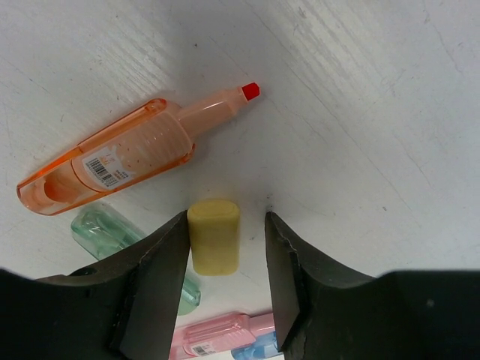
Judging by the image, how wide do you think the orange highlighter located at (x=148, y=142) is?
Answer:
25 mm
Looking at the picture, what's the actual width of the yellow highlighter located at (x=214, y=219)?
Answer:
22 mm
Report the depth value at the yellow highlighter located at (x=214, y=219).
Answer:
130 mm
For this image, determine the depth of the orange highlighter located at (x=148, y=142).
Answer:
110 mm
